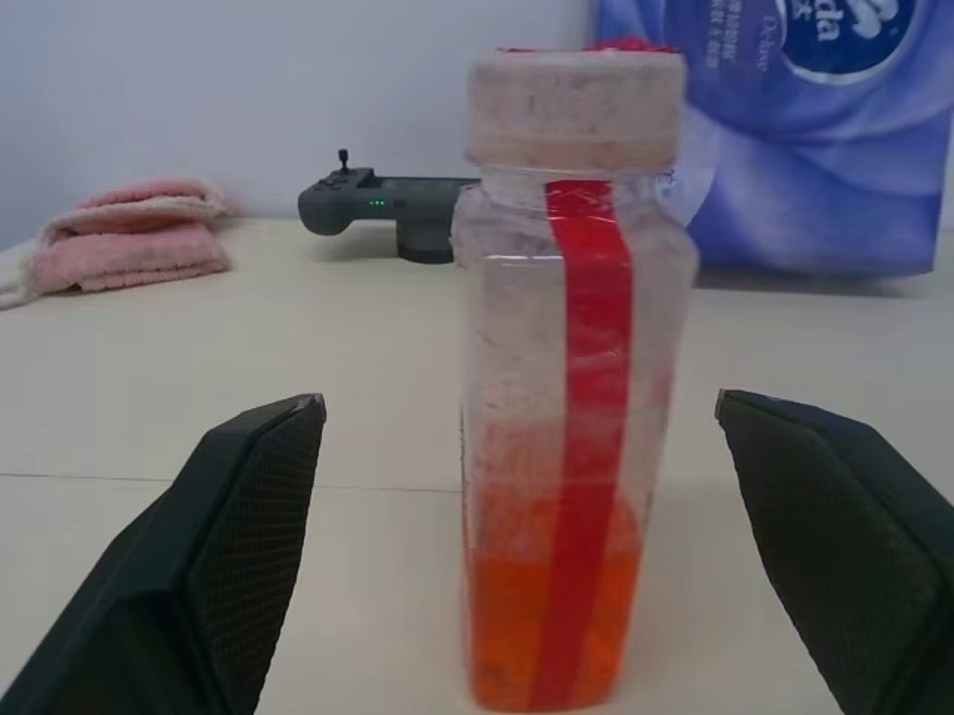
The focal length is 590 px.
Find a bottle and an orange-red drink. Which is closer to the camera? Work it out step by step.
Bottle: pixel (574, 432), depth: about 11.2 cm
Orange-red drink: pixel (544, 627), depth: about 13.5 cm
Compare the depths: 11.2 < 13.5
Closer to the camera: bottle
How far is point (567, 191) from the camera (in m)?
0.105
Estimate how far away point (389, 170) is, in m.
0.545
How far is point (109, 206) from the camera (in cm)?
46.1
